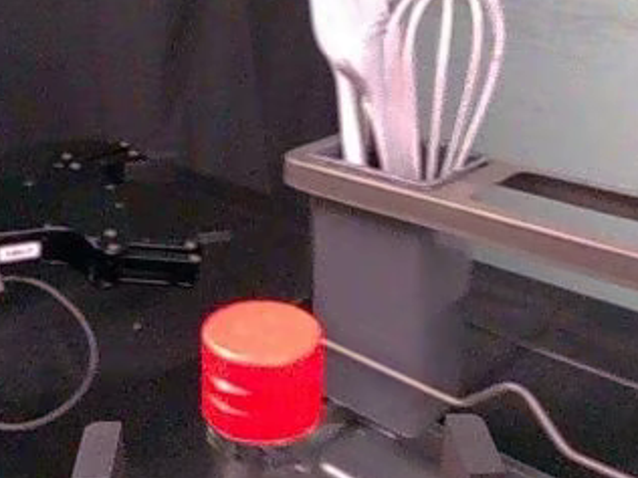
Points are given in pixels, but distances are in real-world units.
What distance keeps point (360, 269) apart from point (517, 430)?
160 millimetres

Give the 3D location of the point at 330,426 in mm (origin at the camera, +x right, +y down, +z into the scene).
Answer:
(4, 95, 419)

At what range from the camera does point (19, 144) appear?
0.848 metres

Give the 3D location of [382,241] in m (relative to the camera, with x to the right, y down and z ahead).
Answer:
(0.026, 0.000, 0.337)

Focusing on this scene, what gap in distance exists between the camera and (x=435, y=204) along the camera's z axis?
1.002 feet

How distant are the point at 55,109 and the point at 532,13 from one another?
1.734 feet

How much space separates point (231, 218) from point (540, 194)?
15.82 inches

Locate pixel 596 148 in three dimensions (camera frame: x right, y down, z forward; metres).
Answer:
(0.288, -0.097, 0.859)

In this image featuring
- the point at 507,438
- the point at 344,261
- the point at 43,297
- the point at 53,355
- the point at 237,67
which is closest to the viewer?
the point at 344,261

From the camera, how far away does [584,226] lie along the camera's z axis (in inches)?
12.76

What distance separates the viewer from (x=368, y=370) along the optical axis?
0.365 m

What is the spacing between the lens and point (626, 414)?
470mm

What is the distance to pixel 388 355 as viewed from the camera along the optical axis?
0.356m

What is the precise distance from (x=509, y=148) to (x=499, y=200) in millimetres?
617

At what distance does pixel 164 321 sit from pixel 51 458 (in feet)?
0.470

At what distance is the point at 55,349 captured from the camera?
49.0 centimetres

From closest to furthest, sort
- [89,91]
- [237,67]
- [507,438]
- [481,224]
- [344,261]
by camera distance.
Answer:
[481,224] < [344,261] < [507,438] < [89,91] < [237,67]

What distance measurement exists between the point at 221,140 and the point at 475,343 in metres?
0.546

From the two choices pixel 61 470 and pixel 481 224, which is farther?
pixel 61 470

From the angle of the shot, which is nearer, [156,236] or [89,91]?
[156,236]

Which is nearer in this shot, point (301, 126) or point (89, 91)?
point (89, 91)

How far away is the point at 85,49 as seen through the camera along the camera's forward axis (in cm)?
85.7

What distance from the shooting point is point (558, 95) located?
0.862m
